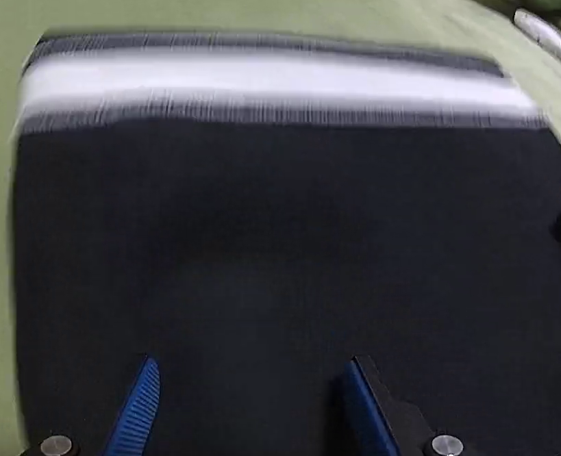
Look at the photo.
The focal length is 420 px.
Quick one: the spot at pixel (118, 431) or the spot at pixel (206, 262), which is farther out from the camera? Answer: The spot at pixel (206, 262) is further away.
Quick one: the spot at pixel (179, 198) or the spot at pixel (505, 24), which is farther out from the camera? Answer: The spot at pixel (505, 24) is further away.
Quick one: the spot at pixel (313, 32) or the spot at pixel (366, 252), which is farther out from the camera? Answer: The spot at pixel (313, 32) is further away.
